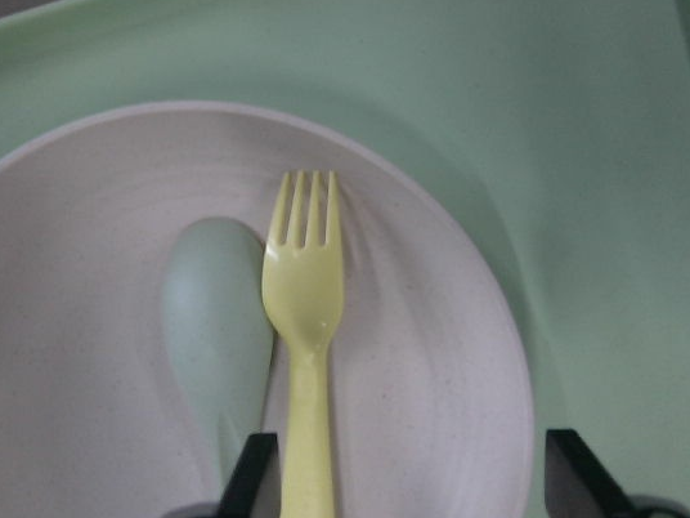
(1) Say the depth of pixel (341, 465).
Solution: 20.9cm or so.
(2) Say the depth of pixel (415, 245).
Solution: 19.8cm or so.
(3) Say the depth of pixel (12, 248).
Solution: 19.4cm or so.
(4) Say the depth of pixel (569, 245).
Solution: 20.1cm or so.
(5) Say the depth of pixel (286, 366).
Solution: 20.5cm or so.
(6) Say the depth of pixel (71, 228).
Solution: 19.6cm or so.
